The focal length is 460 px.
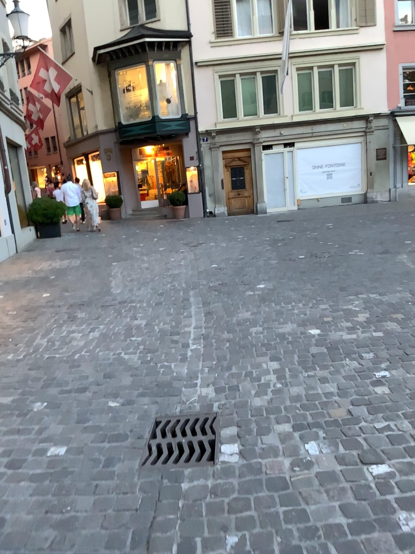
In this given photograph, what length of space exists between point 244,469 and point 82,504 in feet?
2.39

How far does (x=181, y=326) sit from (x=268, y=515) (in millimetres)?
2575

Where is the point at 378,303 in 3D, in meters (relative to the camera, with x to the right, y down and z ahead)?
(1.59, 0.30, 4.28)

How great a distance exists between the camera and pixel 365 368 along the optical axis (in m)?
3.02

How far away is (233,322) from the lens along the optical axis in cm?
429

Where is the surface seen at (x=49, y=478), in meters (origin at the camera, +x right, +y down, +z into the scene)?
(-0.74, 0.97, 2.17)

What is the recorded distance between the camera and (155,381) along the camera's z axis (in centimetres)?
321

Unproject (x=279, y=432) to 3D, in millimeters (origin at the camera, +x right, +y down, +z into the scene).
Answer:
(375, 839, 2396)

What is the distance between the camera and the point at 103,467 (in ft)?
7.35

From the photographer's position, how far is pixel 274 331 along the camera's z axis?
3941 millimetres

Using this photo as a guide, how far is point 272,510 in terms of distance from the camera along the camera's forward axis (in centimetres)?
184

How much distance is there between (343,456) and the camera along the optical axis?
212 cm

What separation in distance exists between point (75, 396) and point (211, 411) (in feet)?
3.04

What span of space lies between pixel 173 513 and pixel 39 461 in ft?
2.69

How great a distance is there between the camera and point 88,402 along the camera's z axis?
292cm

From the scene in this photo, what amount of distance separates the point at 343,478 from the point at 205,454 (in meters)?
0.68

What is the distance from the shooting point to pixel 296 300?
4703mm
